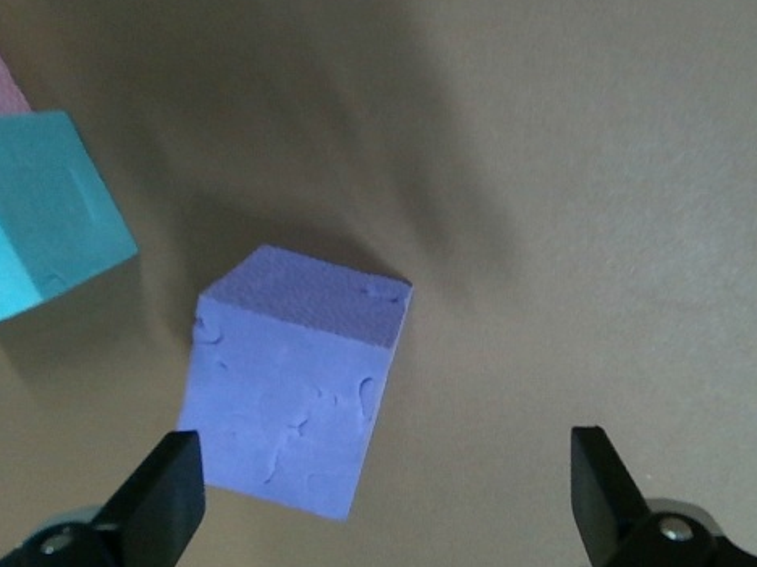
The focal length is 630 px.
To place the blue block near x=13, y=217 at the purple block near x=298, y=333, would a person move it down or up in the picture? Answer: down
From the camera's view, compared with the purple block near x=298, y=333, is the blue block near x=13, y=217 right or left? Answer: left
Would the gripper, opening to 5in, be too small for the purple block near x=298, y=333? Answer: no
